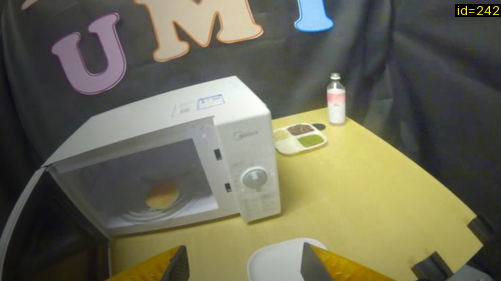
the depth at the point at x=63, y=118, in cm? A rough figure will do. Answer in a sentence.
From the lens, the point at x=63, y=118 is about 62 centimeters away.

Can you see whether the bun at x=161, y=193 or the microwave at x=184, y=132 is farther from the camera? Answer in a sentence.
Of the bun at x=161, y=193 and the microwave at x=184, y=132, the camera is farther from the bun.

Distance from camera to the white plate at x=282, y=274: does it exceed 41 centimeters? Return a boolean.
False

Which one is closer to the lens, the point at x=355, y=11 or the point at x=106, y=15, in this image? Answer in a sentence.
Between the point at x=355, y=11 and the point at x=106, y=15, the one more in the foreground is the point at x=106, y=15.

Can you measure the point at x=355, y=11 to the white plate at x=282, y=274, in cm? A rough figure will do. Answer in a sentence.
The actual distance between the point at x=355, y=11 and the white plate at x=282, y=274 is close to 97 centimeters.

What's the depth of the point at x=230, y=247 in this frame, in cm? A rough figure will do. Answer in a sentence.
In camera coordinates, the point at x=230, y=247 has a depth of 38 centimeters.

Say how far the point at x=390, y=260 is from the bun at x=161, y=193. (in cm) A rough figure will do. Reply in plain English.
Straight-line distance, the point at x=390, y=260 to the bun at x=161, y=193: 51 centimeters.

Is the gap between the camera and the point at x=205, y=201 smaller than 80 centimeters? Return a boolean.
True

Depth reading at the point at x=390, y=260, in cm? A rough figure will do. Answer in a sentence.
Along the camera's viewing axis, the point at x=390, y=260 is 28 centimeters out.

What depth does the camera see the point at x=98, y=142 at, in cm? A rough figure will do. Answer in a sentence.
Measured from the camera, the point at x=98, y=142 is 33 centimeters away.

